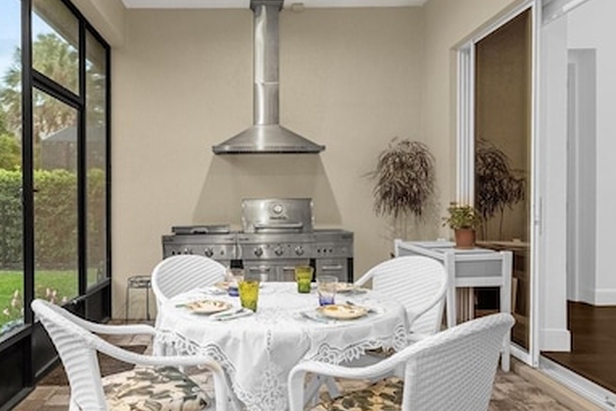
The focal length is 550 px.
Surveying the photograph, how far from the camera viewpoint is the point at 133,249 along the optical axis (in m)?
4.97

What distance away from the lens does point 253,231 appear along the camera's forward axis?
16.1 ft

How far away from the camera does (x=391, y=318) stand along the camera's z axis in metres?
2.08

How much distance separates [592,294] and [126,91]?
465 centimetres

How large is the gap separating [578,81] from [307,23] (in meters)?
2.51

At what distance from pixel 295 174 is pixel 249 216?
0.59 m

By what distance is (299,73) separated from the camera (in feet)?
16.9

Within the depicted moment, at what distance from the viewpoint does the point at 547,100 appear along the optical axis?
12.2 feet

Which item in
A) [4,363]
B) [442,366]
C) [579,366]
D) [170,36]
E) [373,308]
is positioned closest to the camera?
[442,366]

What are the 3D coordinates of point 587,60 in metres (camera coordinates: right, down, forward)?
(2.45, -1.29, 5.26)

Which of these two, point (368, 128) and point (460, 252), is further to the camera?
point (368, 128)

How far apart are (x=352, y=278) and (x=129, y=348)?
76.7 inches

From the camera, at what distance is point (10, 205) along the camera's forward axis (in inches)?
113

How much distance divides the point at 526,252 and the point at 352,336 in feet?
6.99

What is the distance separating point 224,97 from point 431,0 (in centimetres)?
202

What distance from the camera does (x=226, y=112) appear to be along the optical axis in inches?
200

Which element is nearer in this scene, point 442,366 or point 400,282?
point 442,366

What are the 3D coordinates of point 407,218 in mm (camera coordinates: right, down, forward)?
(893, 122, 5239)

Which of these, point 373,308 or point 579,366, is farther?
point 579,366

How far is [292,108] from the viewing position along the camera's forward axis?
16.9ft

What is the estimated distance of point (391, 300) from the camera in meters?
2.35

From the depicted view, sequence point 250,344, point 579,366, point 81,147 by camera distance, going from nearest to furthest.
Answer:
point 250,344, point 579,366, point 81,147

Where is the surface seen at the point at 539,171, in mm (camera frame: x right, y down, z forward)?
(1374, -202, 3521)
